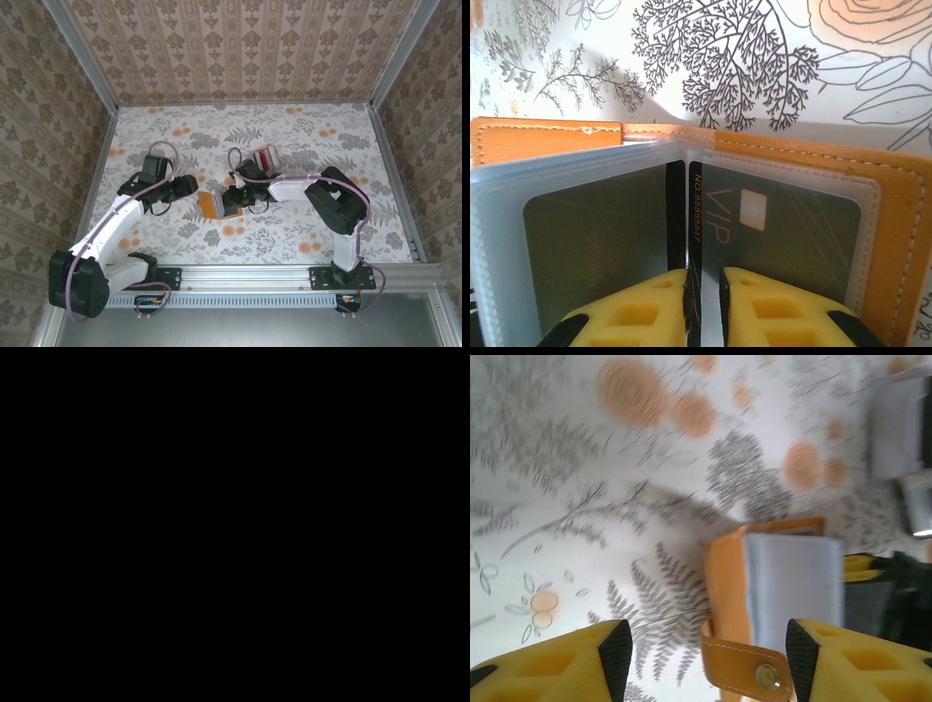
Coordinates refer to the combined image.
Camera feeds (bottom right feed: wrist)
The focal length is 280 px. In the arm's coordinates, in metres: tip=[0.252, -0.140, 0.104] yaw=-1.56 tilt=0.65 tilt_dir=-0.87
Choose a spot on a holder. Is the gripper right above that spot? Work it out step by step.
Holder: at (726, 579)
Where the gripper would land: (632, 577)
Error right in the picture: about 0.057 m
Error up in the picture: about -0.006 m
Picture right, in the arm's axes = (cos(yaw), sin(yaw)) = (cos(-1.56), sin(-1.56)) = (0.011, -1.000)
Picture up, in the arm's axes = (-sin(yaw), cos(yaw)) = (1.000, 0.011)
Move = error right * picture right + error up * picture up = 0.057 * (0.011, -1.000) + (-0.006) * (1.000, 0.011) = (-0.005, -0.057) m
New position = tip + move = (0.252, -0.140) + (-0.005, -0.057) = (0.247, -0.197) m
Length of the move = sqrt((-0.005)^2 + (-0.057)^2) = 0.057 m
Lined up (within 0.02 m)? 0.057 >= 0.02, so no
